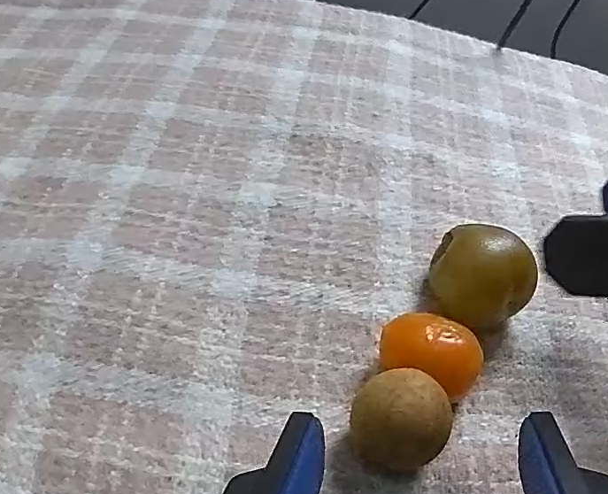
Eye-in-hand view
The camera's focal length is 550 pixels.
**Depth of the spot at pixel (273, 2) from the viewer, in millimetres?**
281 mm

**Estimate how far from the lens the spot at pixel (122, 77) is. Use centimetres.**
22.2 cm

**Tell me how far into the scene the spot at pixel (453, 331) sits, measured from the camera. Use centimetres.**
14.0 cm

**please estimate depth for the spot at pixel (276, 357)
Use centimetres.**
14.9 cm

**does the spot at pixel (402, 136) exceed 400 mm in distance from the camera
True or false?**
false

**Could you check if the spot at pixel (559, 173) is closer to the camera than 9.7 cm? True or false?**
false

